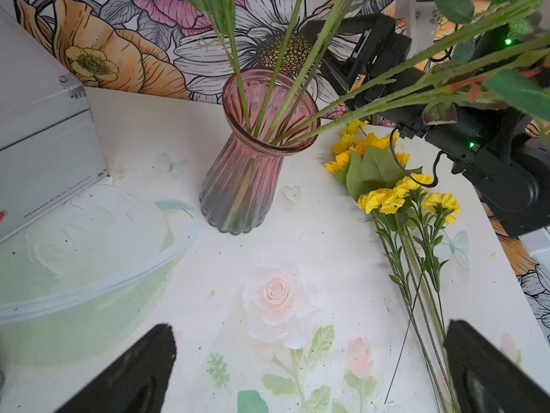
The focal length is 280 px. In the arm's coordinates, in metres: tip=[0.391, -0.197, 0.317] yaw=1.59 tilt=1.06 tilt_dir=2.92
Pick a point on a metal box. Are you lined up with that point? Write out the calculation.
Metal box: pixel (10, 153)
Going straight down, the gripper lands at: (209, 357)
Offset right in the picture: about -0.208 m
Offset up in the picture: about 0.142 m
Picture right, in the arm's axes = (cos(yaw), sin(yaw)) = (cos(1.59), sin(1.59)) = (-0.019, 1.000)
Picture up, in the arm's axes = (-sin(yaw), cos(yaw)) = (-1.000, -0.019)
Move = offset right * picture right + offset up * picture up = -0.208 * (-0.019, 1.000) + 0.142 * (-1.000, -0.019) = (-0.138, -0.211) m
Goal = tip + move = (0.391, -0.197) + (-0.138, -0.211) = (0.253, -0.408) m
Distance to move = sqrt((-0.138)^2 + (-0.211)^2) = 0.252 m
Lined up (within 0.02 m)? 0.252 >= 0.02, so no
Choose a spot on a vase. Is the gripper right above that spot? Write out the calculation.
Vase: pixel (239, 184)
Going straight down, the gripper lands at: (209, 357)
Offset right in the picture: about -0.009 m (measured in the arm's xy plane; from this camera angle, the point appears right of the landing spot)
Offset up in the picture: about 0.159 m
Picture right, in the arm's axes = (cos(yaw), sin(yaw)) = (cos(1.59), sin(1.59)) = (-0.019, 1.000)
Picture up, in the arm's axes = (-sin(yaw), cos(yaw)) = (-1.000, -0.019)
Move = offset right * picture right + offset up * picture up = -0.009 * (-0.019, 1.000) + 0.159 * (-1.000, -0.019) = (-0.159, -0.012) m
Goal = tip + move = (0.391, -0.197) + (-0.159, -0.012) = (0.232, -0.209) m
Distance to move = sqrt((-0.159)^2 + (-0.012)^2) = 0.159 m
Lined up (within 0.02 m)? 0.159 >= 0.02, so no
